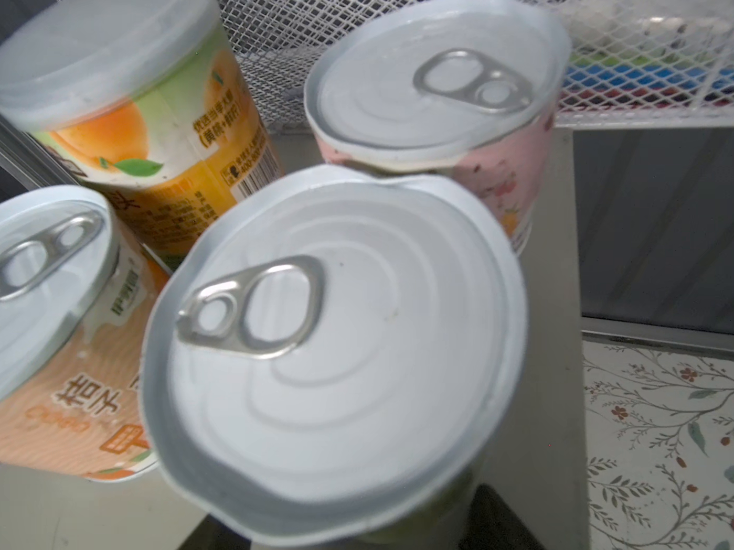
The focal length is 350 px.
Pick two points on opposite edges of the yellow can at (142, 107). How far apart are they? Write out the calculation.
Actual size ≈ 6.6 cm
Endpoints: (70, 171), (225, 35)
Size in pixels = √((225 - 70)² + (171 - 35)²) = 206 px
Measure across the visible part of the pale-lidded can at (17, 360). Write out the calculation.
Actual size ≈ 7.9 cm
Endpoints: (11, 463), (28, 192)
Size in pixels = √((28 - 11)² + (463 - 192)²) = 272 px
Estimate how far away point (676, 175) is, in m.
0.307
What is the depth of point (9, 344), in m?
0.086
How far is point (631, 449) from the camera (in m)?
0.391
